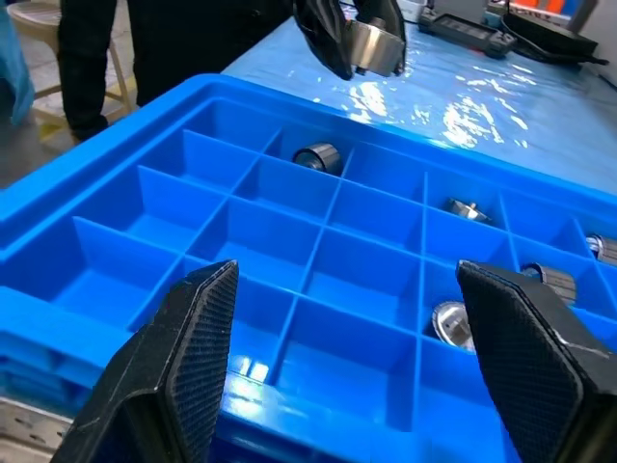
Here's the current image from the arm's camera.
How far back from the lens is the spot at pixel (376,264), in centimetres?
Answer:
~20.3 cm
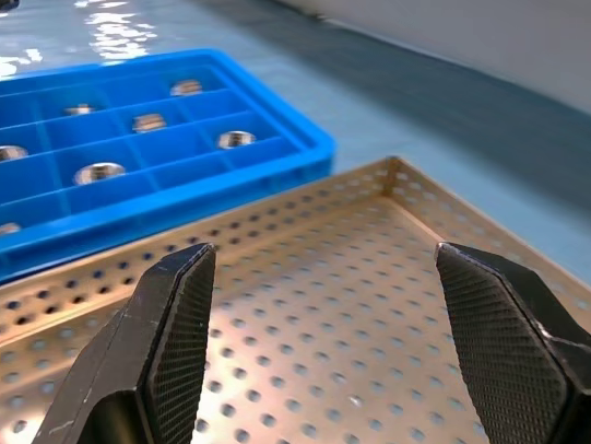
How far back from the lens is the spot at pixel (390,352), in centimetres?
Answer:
~24.9 cm
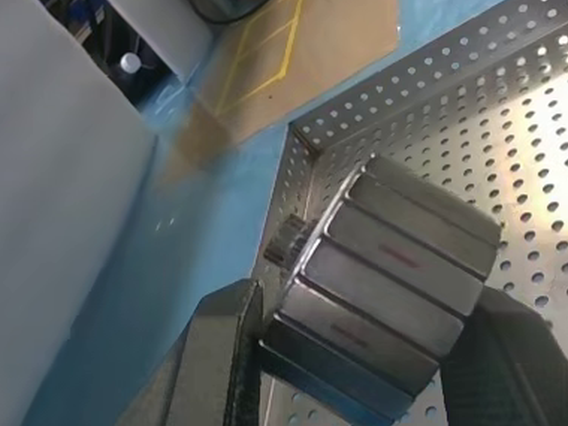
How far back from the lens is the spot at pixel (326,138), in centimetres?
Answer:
~51.6 cm
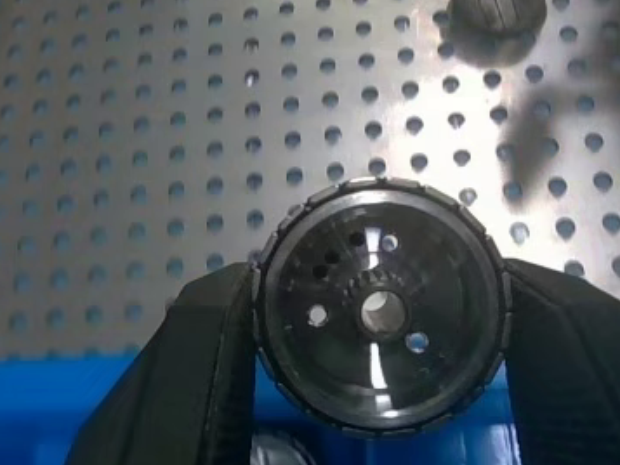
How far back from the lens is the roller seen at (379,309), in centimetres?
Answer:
~9.8 cm
